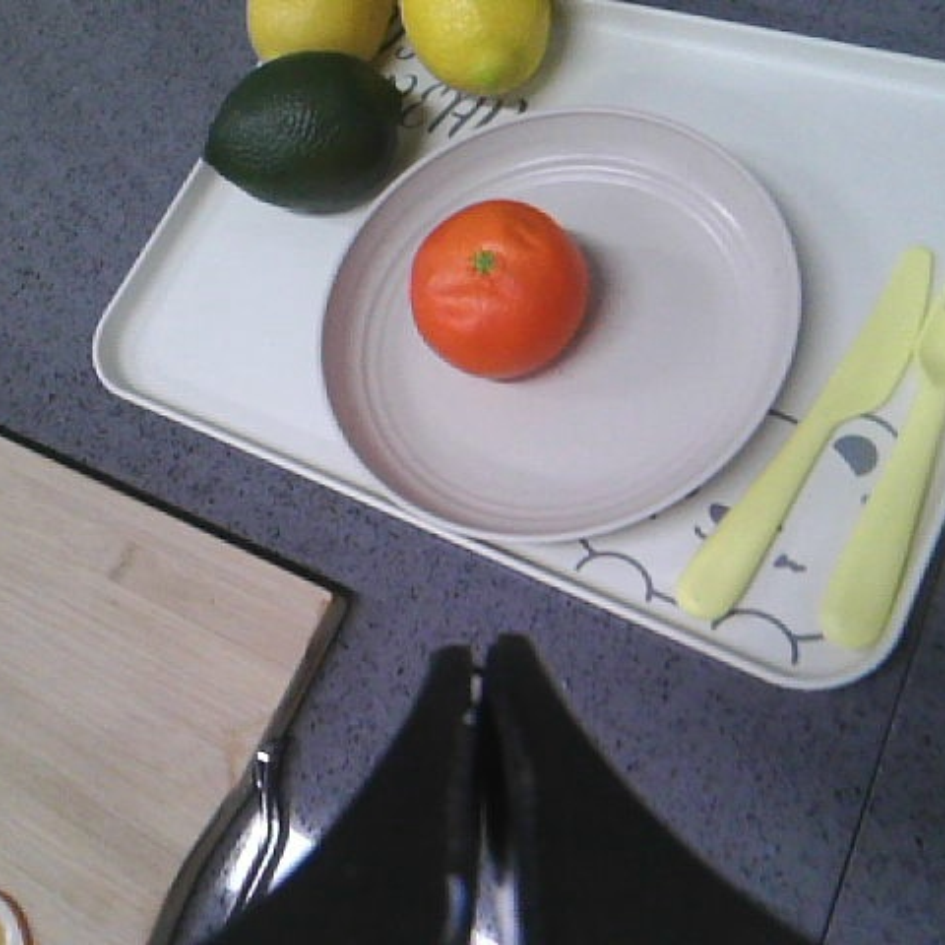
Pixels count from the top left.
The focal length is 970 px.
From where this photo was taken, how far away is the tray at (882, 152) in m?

0.408 m.

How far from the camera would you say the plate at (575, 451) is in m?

0.396 m.

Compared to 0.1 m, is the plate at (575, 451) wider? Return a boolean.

True

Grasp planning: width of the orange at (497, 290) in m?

0.070 m.

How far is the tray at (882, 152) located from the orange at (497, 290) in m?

0.179 m.

